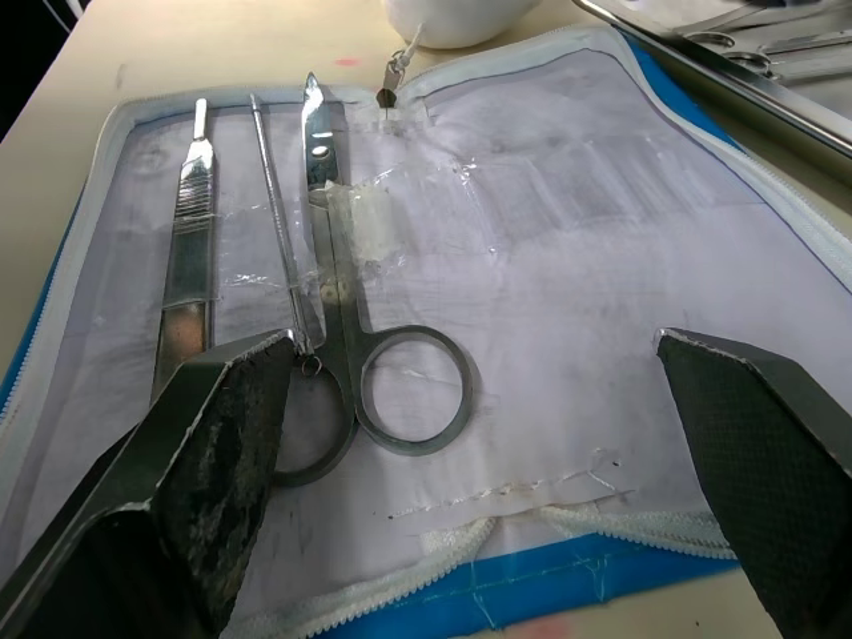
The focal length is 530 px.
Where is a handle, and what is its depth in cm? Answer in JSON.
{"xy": [374, 345], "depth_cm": 10.8}
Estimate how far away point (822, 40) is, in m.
0.192
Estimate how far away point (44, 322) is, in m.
0.113
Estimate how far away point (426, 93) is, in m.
0.174
